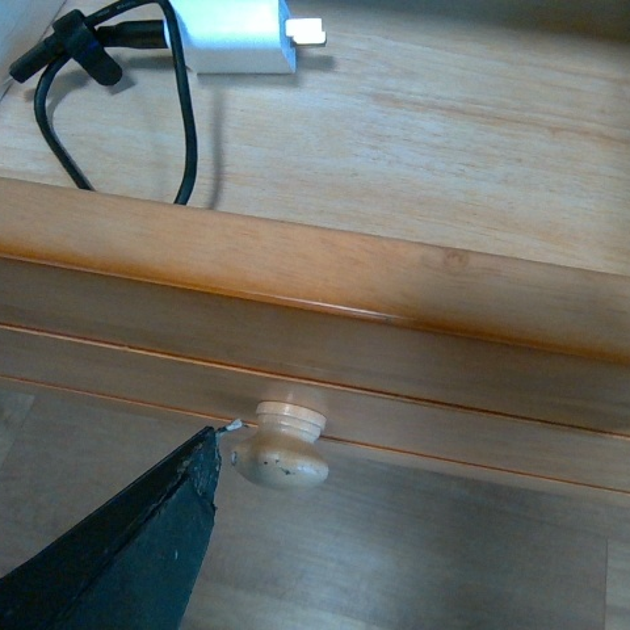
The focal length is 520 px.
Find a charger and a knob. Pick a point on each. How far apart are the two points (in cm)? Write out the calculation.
Charger: at (231, 32), depth ≈ 19.0 cm
Knob: at (280, 448), depth ≈ 10.7 cm
Offset across the image ≈ 13.7 cm
Depth offset = 19.0 − 10.7 = 8.3 cm
Straight-line distance = √(offset across the image² + depth offset²) = √(13.7² + 8.3²) = 16.0 cm
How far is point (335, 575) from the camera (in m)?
0.425
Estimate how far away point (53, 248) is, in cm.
7.7
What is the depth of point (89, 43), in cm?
19.2
